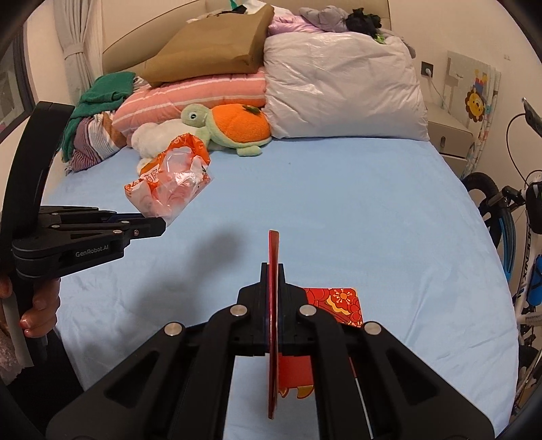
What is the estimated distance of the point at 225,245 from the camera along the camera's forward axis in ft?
1.056

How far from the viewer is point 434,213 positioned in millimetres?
311

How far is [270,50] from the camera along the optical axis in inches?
17.24

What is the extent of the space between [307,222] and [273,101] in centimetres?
33.5

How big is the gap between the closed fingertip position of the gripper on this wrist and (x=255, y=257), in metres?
0.177

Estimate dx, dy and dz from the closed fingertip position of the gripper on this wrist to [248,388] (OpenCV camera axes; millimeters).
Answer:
(-27, 160, 49)

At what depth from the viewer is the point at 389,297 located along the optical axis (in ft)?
0.758

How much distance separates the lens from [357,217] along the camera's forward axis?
33.0cm

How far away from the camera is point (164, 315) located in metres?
0.247

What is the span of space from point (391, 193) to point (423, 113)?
343 mm

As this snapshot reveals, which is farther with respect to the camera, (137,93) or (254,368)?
(137,93)

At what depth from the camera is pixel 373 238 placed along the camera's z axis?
299mm

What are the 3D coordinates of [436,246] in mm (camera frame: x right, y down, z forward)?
(279, 50, 266)

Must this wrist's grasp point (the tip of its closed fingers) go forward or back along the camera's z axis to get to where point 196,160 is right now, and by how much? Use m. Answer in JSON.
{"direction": "forward", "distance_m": 0.057}

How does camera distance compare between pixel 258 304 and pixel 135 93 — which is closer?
pixel 258 304

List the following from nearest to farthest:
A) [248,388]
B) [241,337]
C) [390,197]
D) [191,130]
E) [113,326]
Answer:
[241,337] < [248,388] < [113,326] < [390,197] < [191,130]

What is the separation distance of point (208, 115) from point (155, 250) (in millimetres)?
365

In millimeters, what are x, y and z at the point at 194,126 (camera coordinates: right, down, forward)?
(-206, -246, 502)

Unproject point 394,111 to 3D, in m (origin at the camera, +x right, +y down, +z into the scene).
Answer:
(0.329, -0.282, 0.428)

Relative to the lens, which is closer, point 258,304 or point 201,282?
point 258,304

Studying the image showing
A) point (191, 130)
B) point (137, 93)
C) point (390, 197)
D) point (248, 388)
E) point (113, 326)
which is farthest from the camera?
point (137, 93)

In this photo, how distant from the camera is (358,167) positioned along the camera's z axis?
42.1 centimetres

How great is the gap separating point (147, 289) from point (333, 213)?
0.333 metres

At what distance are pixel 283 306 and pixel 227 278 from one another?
0.709 ft

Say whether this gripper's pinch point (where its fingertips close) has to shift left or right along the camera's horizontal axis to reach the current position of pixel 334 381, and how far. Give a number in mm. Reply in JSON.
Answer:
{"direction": "right", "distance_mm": 17}

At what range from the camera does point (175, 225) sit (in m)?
0.363

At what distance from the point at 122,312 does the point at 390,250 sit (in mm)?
433
